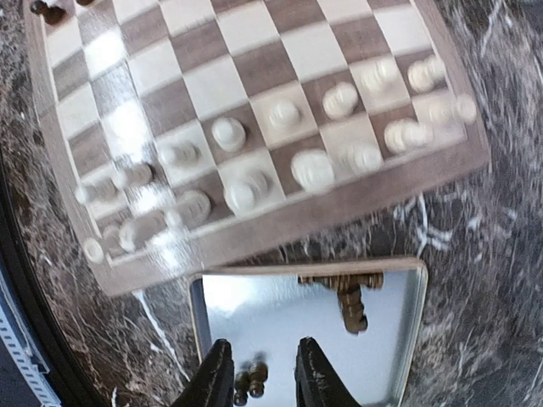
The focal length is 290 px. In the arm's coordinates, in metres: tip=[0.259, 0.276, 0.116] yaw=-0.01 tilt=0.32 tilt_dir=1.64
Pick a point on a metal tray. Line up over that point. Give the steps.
Metal tray: at (255, 307)
Spot straight below the gripper: (268, 265)
Offset right in the picture: about -0.010 m
Offset up in the picture: about -0.036 m
Picture right, in the arm's axes = (cos(yaw), sin(yaw)) = (cos(-0.01), sin(-0.01)) = (1.000, -0.010)
Picture up, in the arm's axes = (-sin(yaw), cos(yaw)) = (0.010, 1.000)
Move = offset right * picture right + offset up * picture up = -0.010 * (1.000, -0.010) + (-0.036) * (0.010, 1.000) = (-0.010, -0.036) m
New position = tip + move = (0.259, 0.276) + (-0.010, -0.036) = (0.249, 0.240) m
Length of the move = sqrt((-0.010)^2 + (-0.036)^2) = 0.037 m
Lined up to begin with (within 0.02 m)? 0.037 >= 0.02, so no
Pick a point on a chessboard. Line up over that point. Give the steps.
Chessboard: at (217, 131)
Spot straight below the gripper: (268, 265)
Offset right in the picture: about -0.027 m
Offset up in the picture: about 0.084 m
Picture right, in the arm's axes = (cos(yaw), sin(yaw)) = (cos(-0.01), sin(-0.01)) = (1.000, -0.010)
Picture up, in the arm's axes = (-sin(yaw), cos(yaw)) = (0.010, 1.000)
Move = offset right * picture right + offset up * picture up = -0.027 * (1.000, -0.010) + 0.084 * (0.010, 1.000) = (-0.026, 0.084) m
New position = tip + move = (0.259, 0.276) + (-0.026, 0.084) = (0.233, 0.360) m
Length of the move = sqrt((-0.026)^2 + 0.084^2) = 0.088 m
Lined up to begin with (within 0.02 m)? 0.088 >= 0.02, so no
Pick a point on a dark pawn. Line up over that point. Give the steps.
Dark pawn: at (53, 14)
Spot straight below the gripper: (268, 265)
Offset right in the picture: about -0.154 m
Offset up in the picture: about 0.182 m
Picture right, in the arm's axes = (cos(yaw), sin(yaw)) = (cos(-0.01), sin(-0.01)) = (1.000, -0.010)
Picture up, in the arm's axes = (-sin(yaw), cos(yaw)) = (0.010, 1.000)
Move = offset right * picture right + offset up * picture up = -0.154 * (1.000, -0.010) + 0.182 * (0.010, 1.000) = (-0.152, 0.184) m
New position = tip + move = (0.259, 0.276) + (-0.152, 0.184) = (0.107, 0.460) m
Length of the move = sqrt((-0.152)^2 + 0.184^2) = 0.239 m
Lined up to begin with (within 0.02 m)? 0.239 >= 0.02, so no
